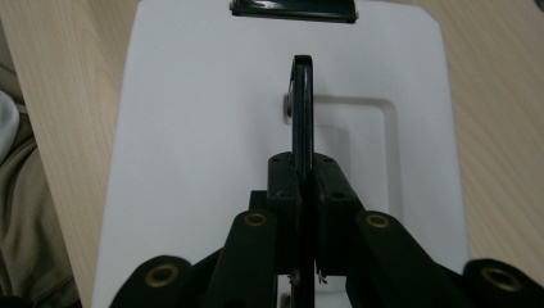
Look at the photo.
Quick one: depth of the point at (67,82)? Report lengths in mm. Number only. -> 255
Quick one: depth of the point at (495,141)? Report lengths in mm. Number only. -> 255
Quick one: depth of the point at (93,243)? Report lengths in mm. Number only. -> 228
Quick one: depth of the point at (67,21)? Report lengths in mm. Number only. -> 267
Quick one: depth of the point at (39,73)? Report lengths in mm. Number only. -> 257
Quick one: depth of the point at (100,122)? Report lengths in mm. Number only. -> 248
